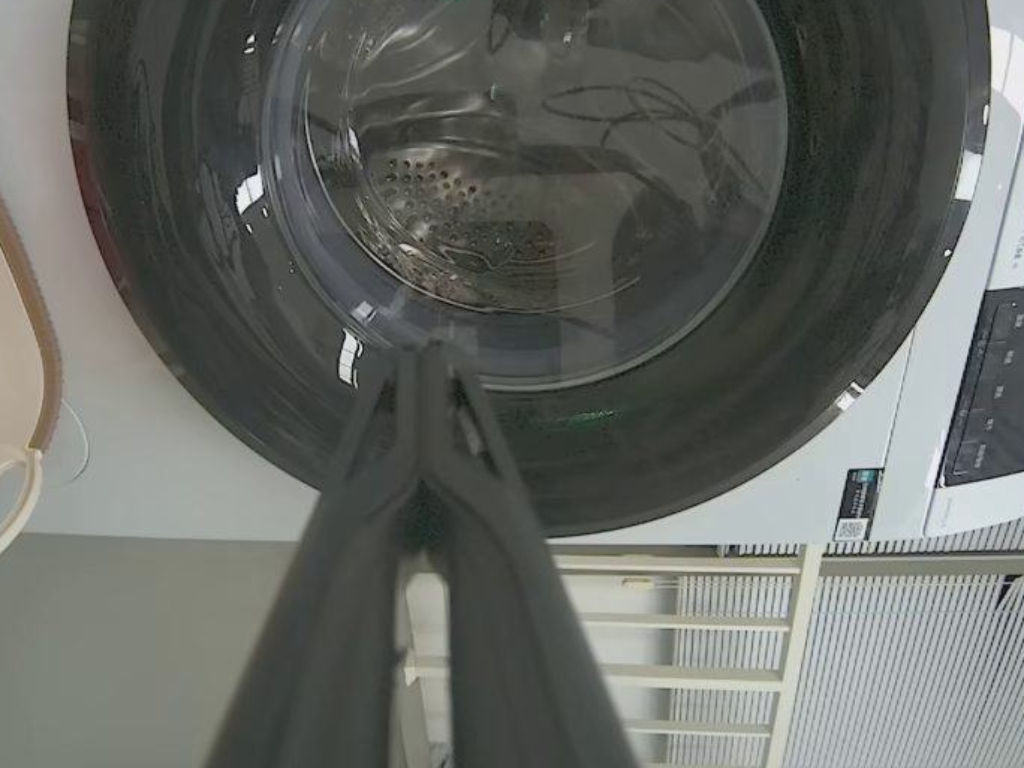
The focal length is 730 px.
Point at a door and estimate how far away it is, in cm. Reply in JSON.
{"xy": [532, 120], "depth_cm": 45.5}
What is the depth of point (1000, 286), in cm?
46.2
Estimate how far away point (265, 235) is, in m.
0.469
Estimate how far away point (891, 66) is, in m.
0.364
